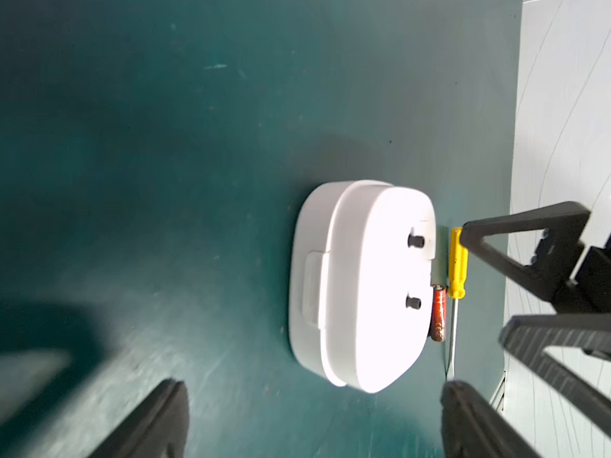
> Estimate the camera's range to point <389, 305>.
approx. 6.1 in
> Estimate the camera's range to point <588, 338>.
approx. 6.1 in
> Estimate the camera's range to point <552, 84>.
approx. 24.3 in
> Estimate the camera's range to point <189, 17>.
approx. 4.3 in
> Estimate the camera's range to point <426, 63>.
approx. 10.5 in
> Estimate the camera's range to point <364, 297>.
approx. 5.5 in
